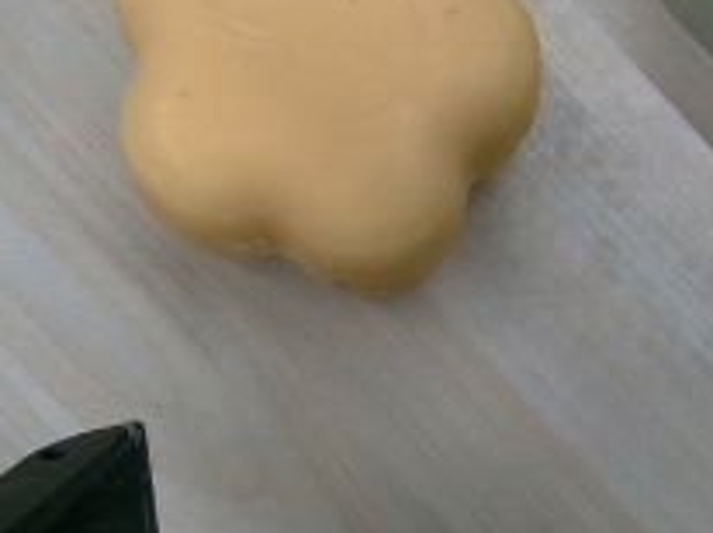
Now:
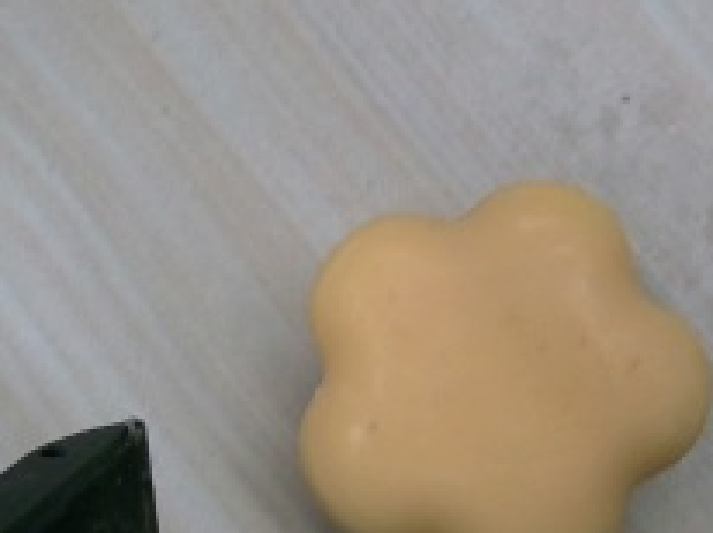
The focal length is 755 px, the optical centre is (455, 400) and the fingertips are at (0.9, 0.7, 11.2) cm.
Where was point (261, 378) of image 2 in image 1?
[96, 128]
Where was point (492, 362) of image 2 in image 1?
[301, 18]
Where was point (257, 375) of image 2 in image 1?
[92, 125]
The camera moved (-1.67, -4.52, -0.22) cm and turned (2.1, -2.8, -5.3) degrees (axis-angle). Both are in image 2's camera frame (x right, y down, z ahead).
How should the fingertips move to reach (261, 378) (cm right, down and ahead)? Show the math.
Match in image 1: (96, 128)
Lens distortion: small
Corrected for the turn = (96, 128) rotated by (-2.1, 2.8, 5.3) degrees = (169, 135)
Disparity in y = 135 - 378 = -243 px
Pixels from centre = 135 - 400 = -265 px
Depth = (focal length * move down - pixels from centre * move ahead) / disparity = (755 * (-4.52) - (-265) * (-0.22)) / (-243) = (-3412.6 - 58.3) / (-243) = -3470.9 / (-243) = 14.3 cm
Right of the camera = (x - centre x) * depth / focal length = (261 - 455) * 14.3 / 755 = -3.7 cm
Down from the camera = (y - centre y) * depth / focal length = (378 - 400) * 14.3 / 755 = -0.4 cm
Offset = (right, down, depth) - fingertips = (-3.7, -0.4, 14.3) - (0.9, 0.7, 11.2) = (-4.6, -1.1, 3.1) cm
Between the fingers? no
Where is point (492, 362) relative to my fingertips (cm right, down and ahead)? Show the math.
Match in image 1: (301, 18)
Lens distortion: small
Corrected for the turn = (301, 18) rotated by (-2.1, 2.8, 5.3) degrees = (375, 44)
Disparity in y = 44 - 362 = -318 px
Pixels from centre = 44 - 400 = -356 px
Depth = (focal length * move down - pixels from centre * move ahead) / disparity = (755 * (-4.52) - (-356) * (-0.22)) / (-318) = (-3412.6 - 78.32) / (-318) = -3490.92 / (-318) = 11.0 cm
Right of the camera = (x - centre x) * depth / focal length = (492 - 455) * 11.0 / 755 = 0.5 cm
Down from the camera = (y - centre y) * depth / focal length = (362 - 400) * 11.0 / 755 = -0.6 cm
Offset = (right, down, depth) - fingertips = (0.5, -0.6, 11.0) - (0.9, 0.7, 11.2) = (-0.4, -1.3, -0.2) cm
Between the fingers? maybe
